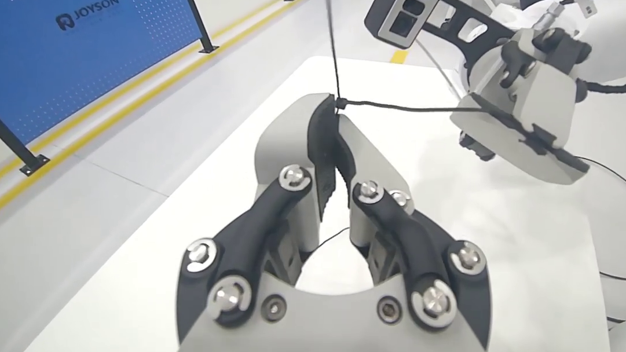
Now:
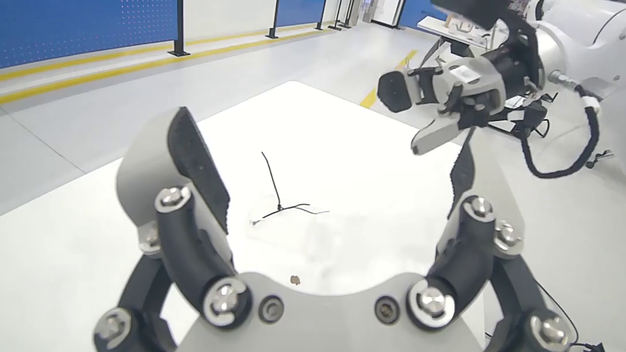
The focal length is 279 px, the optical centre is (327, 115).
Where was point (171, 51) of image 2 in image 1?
[201, 50]
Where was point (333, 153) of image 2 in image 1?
[373, 141]
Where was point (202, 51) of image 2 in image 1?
[229, 40]
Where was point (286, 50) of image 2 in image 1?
[310, 8]
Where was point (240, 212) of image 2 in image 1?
hidden
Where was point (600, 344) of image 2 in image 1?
out of view
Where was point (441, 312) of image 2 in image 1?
on the gripper
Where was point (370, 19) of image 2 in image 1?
out of view
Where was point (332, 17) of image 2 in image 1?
out of view
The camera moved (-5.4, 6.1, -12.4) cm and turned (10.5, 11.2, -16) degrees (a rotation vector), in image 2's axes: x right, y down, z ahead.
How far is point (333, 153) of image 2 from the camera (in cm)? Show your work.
Match in image 1: (373, 141)
Lens distortion: small
Without the rotation = (373, 141) rotated by (-10.5, -11.2, 16) degrees = (303, 198)
Parallax in y = 198 - 153 = 45 px
Pixels from centre = 198 - 115 = 83 px
Depth = (focal length * move down - pixels from centre * move ahead) / parallax = (279 * 6.1 - 83 * (-12.4)) / 45 = (1701.9 - (-1029.2)) / 45 = 2731.1 / 45 = 60.7 cm
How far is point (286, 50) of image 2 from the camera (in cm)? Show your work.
Match in image 1: (310, 8)
Lens distortion: small
Without the rotation = (310, 8) rotated by (-10.5, -11.2, 16) degrees = (280, 53)
Parallax in x = 280 - 286 = -6 px, too small to triangulate
Depth by eye: about 327.5 cm
